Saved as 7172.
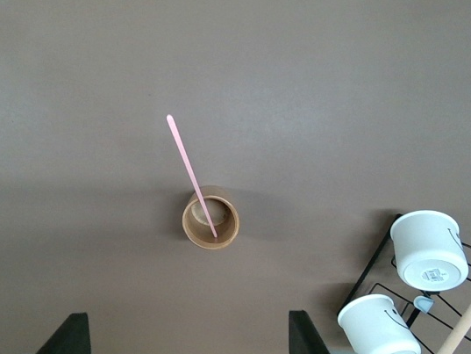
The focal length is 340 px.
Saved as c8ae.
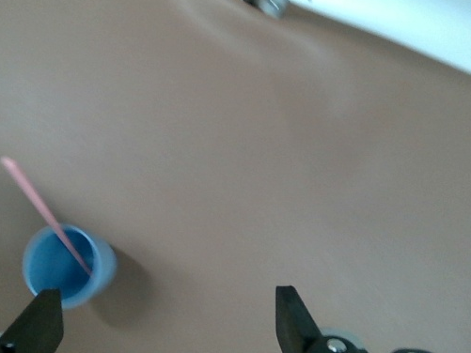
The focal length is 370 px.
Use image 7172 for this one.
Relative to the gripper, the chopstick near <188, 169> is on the left.
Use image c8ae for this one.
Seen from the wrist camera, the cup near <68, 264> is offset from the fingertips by 14 cm to the left.
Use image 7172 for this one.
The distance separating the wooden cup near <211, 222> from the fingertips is 42 cm.
